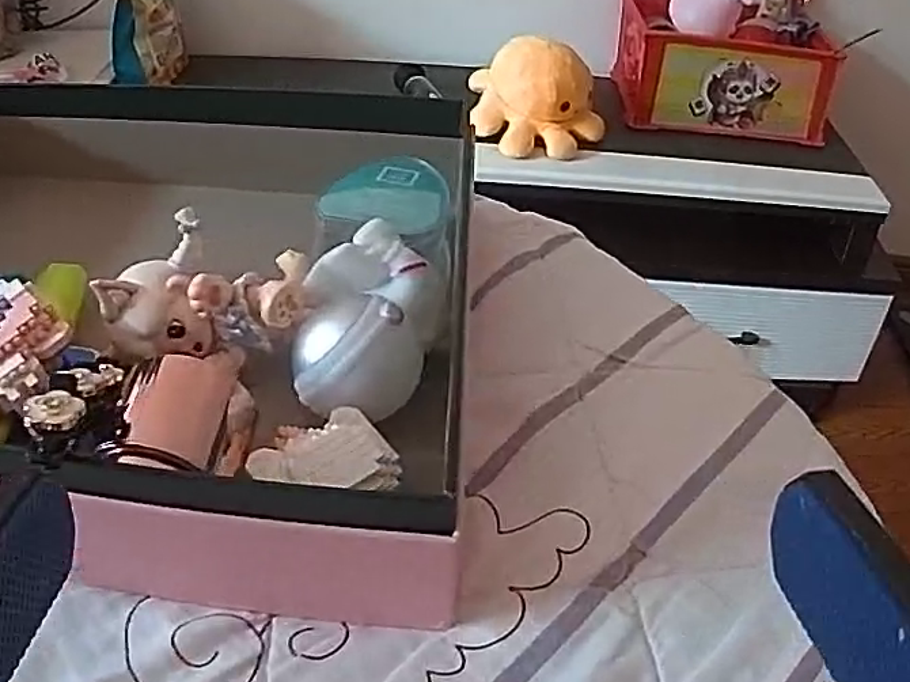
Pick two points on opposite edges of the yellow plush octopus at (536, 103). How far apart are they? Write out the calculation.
Real span ≈ 15.2 cm
Edge pixels: (536, 37), (536, 148)
Span in the image = 148 - 37 = 111 px
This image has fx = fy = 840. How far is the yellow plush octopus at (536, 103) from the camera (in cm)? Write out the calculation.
Distance = focal length × real span / span in the image = 840 × 15.2 / 111 = 115.0 cm
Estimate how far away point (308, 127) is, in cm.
39.3
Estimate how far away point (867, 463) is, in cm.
117.2
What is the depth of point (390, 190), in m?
0.350
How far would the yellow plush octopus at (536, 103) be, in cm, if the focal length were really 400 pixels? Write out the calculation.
Distance = focal length × real span / span in the image = 400 × 15.2 / 111 = 54.8 cm
